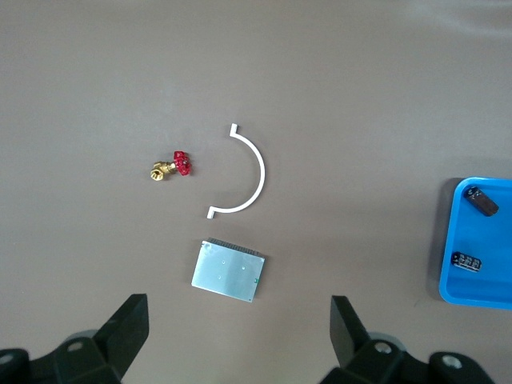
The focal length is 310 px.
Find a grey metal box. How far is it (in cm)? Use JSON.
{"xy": [229, 270], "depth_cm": 63.0}
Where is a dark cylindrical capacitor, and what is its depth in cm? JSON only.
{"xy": [482, 201], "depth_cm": 60.8}
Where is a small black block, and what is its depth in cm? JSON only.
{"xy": [465, 261], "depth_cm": 61.6}
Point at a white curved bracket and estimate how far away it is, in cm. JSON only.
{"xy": [262, 172], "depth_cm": 62.8}
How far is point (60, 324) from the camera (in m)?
0.687
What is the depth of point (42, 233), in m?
0.666
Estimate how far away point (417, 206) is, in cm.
64.2
